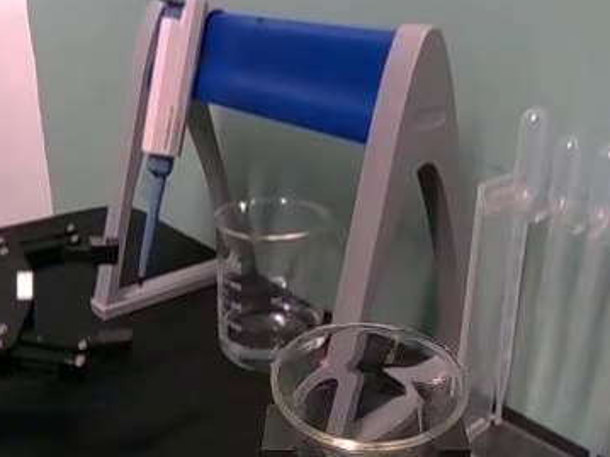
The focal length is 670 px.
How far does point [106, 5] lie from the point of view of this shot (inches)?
32.0
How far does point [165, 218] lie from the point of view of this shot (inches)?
32.0
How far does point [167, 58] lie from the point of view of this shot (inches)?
19.5
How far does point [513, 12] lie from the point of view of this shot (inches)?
16.2
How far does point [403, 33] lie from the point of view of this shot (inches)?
14.5
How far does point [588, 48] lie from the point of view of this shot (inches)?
15.0
